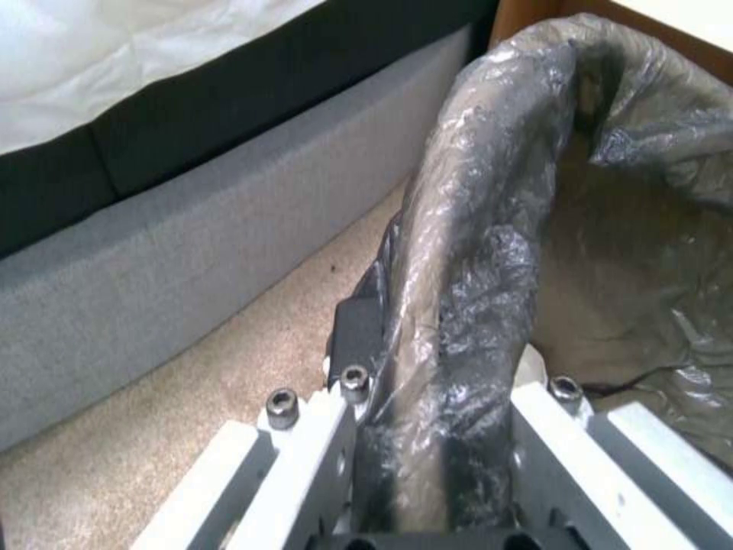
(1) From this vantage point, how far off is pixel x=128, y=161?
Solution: About 40.8 cm.
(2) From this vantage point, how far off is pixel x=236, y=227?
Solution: About 50.7 cm.
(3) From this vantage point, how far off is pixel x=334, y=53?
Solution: About 50.5 cm.
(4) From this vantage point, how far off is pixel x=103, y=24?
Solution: About 29.1 cm.
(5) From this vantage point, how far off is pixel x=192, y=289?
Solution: About 49.8 cm.
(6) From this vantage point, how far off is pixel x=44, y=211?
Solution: About 37.2 cm.
